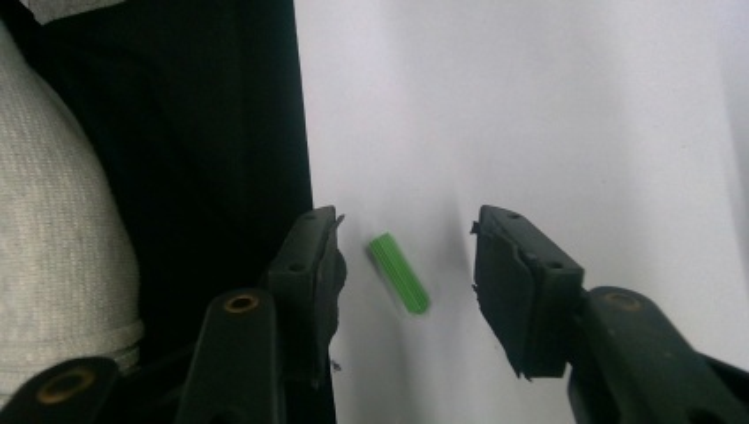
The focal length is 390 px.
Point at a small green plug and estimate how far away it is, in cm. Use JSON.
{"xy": [400, 272], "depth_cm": 11.4}
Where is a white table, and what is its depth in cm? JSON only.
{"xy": [548, 106], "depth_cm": 11.8}
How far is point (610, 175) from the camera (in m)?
0.116
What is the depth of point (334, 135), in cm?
12.1
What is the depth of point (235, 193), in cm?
22.5
